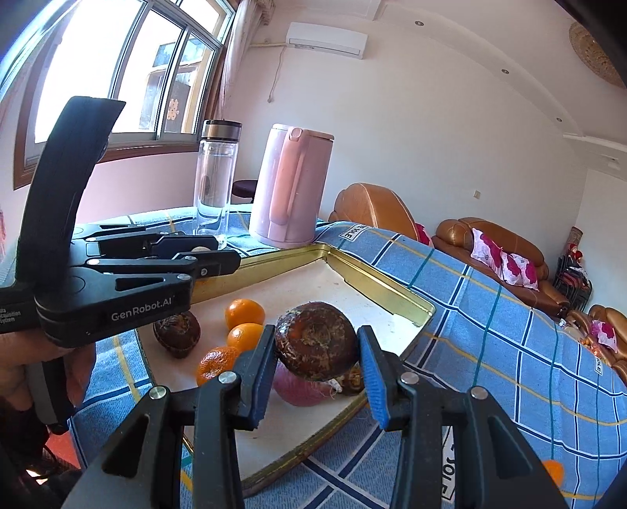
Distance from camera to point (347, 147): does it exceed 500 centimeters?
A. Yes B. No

B

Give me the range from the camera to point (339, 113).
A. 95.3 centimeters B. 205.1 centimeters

B

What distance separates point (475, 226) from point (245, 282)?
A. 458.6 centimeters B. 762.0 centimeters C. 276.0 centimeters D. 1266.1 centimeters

C

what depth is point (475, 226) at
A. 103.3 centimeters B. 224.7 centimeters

B

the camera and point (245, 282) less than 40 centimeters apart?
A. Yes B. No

A

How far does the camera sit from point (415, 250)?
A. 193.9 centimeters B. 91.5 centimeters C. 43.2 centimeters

C

